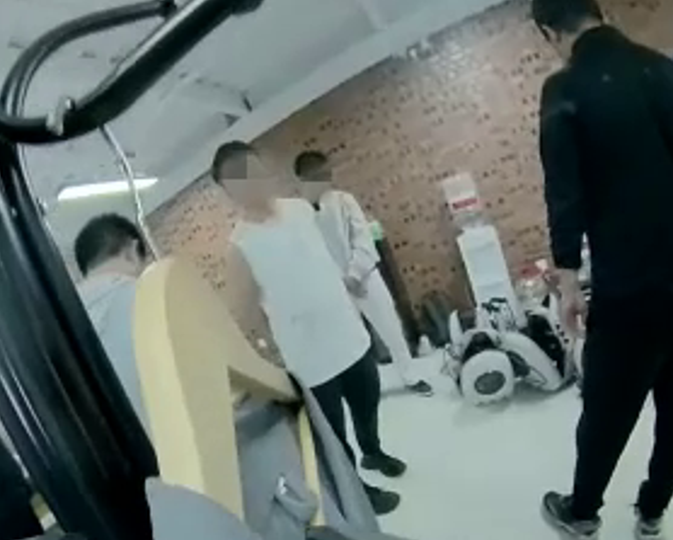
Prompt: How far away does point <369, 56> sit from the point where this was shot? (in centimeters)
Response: Approx. 317.9 cm

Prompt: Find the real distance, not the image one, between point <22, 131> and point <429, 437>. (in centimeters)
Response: Approx. 227.0 cm

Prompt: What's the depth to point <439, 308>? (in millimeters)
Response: Approx. 3346 mm

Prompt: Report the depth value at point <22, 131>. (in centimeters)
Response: Approx. 10.0 cm

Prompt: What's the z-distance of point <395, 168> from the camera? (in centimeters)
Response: Approx. 332.8 cm

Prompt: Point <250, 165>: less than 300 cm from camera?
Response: Yes

